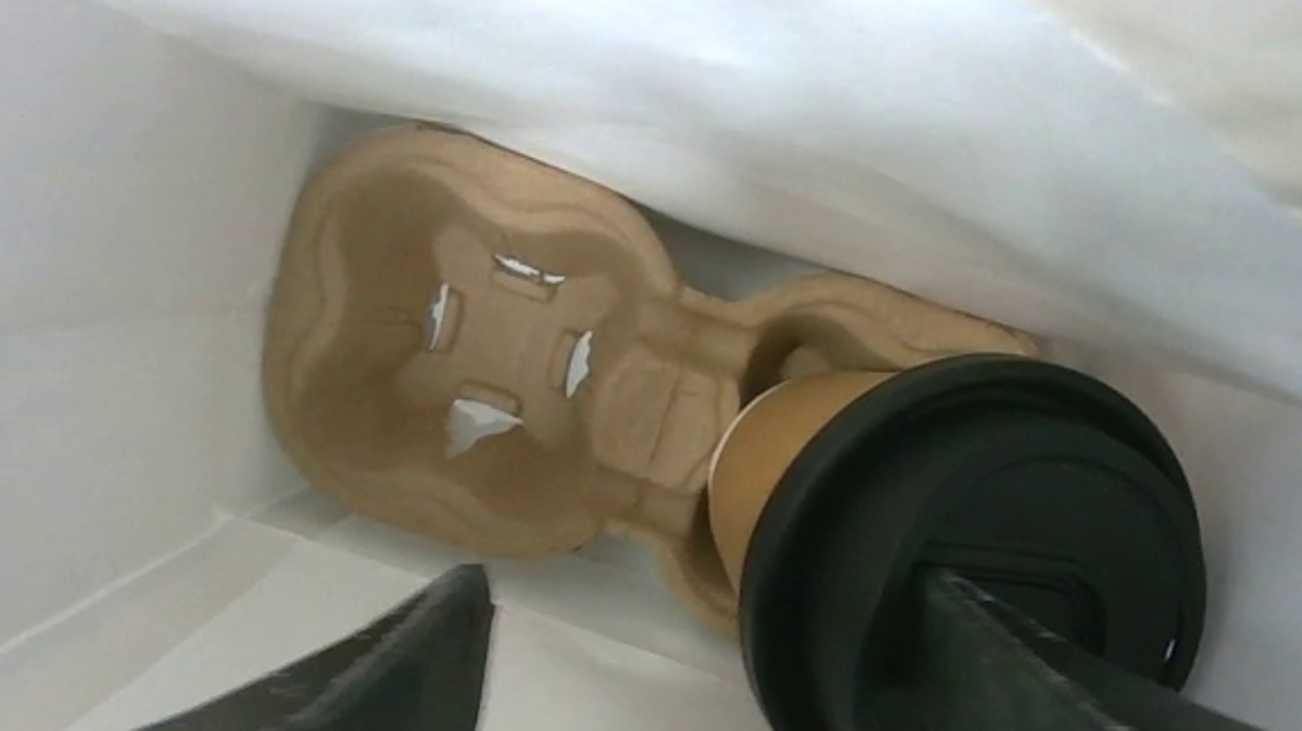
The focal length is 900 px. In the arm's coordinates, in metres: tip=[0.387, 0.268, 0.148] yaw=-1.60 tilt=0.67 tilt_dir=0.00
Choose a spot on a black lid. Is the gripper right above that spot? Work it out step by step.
Black lid: pixel (1008, 471)
Spot straight below the gripper: (711, 484)
Error right in the picture: about 0.049 m
Error up in the picture: about 0.019 m
Picture right, in the arm's axes = (cos(yaw), sin(yaw)) = (cos(-1.60), sin(-1.60)) = (-0.029, -1.000)
Picture up, in the arm's axes = (-sin(yaw), cos(yaw)) = (1.000, -0.029)
Move = error right * picture right + error up * picture up = 0.049 * (-0.029, -1.000) + 0.019 * (1.000, -0.029) = (0.018, -0.050) m
Goal = tip + move = (0.387, 0.268) + (0.018, -0.050) = (0.405, 0.218) m
Distance to move = sqrt(0.018^2 + (-0.050)^2) = 0.053 m
Lined up (within 0.02 m)? 0.053 >= 0.02, so no
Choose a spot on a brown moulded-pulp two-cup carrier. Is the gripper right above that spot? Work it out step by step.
Brown moulded-pulp two-cup carrier: pixel (501, 378)
Spot straight below the gripper: (711, 484)
Error right in the picture: about -0.067 m
Error up in the picture: about 0.021 m
Picture right, in the arm's axes = (cos(yaw), sin(yaw)) = (cos(-1.60), sin(-1.60)) = (-0.029, -1.000)
Picture up, in the arm's axes = (-sin(yaw), cos(yaw)) = (1.000, -0.029)
Move = error right * picture right + error up * picture up = -0.067 * (-0.029, -1.000) + 0.021 * (1.000, -0.029) = (0.023, 0.066) m
Goal = tip + move = (0.387, 0.268) + (0.023, 0.066) = (0.410, 0.334) m
Distance to move = sqrt(0.023^2 + 0.066^2) = 0.070 m
Lined up (within 0.02 m)? 0.070 >= 0.02, so no
